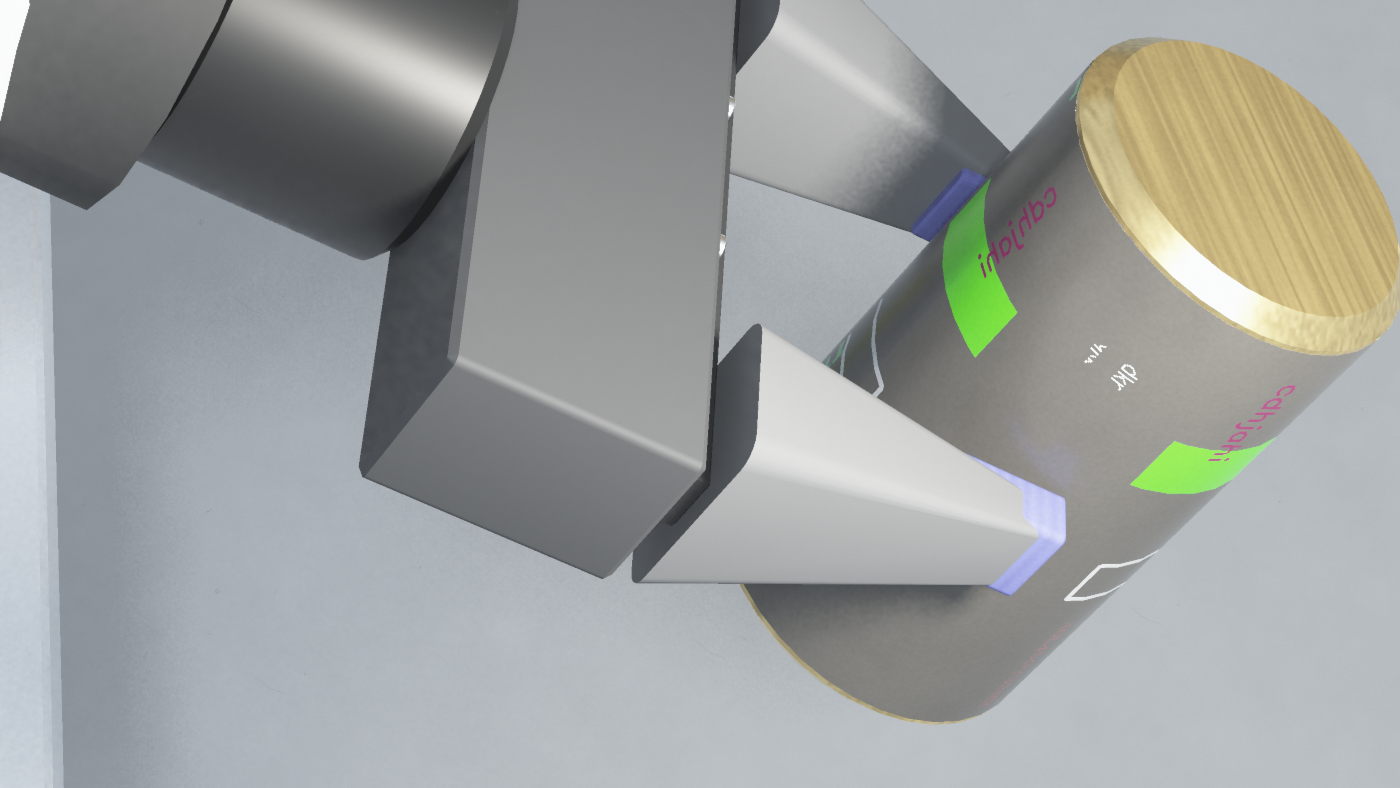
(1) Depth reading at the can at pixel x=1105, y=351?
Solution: Around 66.0 cm
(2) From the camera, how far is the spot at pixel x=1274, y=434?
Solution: Around 68.1 cm
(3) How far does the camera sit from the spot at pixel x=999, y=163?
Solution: Around 72.5 cm
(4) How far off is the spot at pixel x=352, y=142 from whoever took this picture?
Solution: Around 63.8 cm
